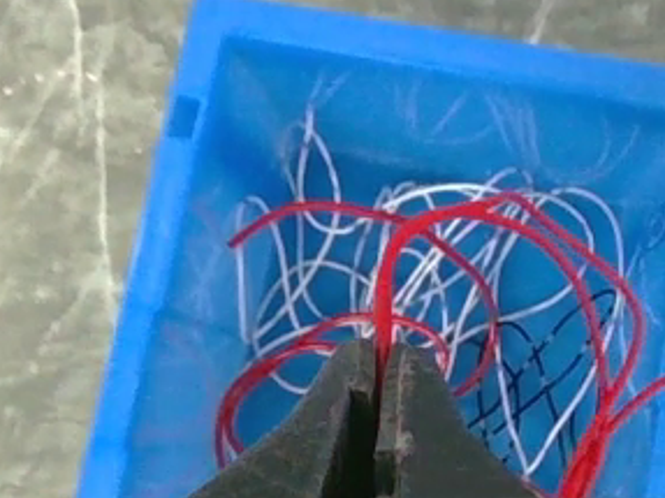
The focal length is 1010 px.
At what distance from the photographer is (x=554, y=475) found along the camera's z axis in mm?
336

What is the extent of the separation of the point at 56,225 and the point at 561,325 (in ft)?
0.637

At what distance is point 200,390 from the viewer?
0.312 metres

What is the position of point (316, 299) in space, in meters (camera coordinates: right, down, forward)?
(-0.005, 0.018, 0.363)

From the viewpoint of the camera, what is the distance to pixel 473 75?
0.270 m

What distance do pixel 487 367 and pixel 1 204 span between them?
0.643ft

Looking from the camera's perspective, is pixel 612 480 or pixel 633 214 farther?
pixel 633 214

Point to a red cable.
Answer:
(436, 218)

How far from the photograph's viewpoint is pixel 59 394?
384 mm

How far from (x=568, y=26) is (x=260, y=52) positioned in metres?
0.152

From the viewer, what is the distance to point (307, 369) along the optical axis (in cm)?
36.3

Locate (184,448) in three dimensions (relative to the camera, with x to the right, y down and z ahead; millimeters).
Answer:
(-44, 60, 309)

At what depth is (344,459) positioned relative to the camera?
4.11 inches

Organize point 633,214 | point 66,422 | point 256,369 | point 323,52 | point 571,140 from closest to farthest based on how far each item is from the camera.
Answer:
point 323,52
point 571,140
point 633,214
point 256,369
point 66,422

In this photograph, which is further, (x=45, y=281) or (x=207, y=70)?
(x=45, y=281)

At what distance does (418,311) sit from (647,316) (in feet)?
0.303

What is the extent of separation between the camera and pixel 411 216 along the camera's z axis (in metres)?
0.353

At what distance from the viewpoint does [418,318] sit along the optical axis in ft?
1.169
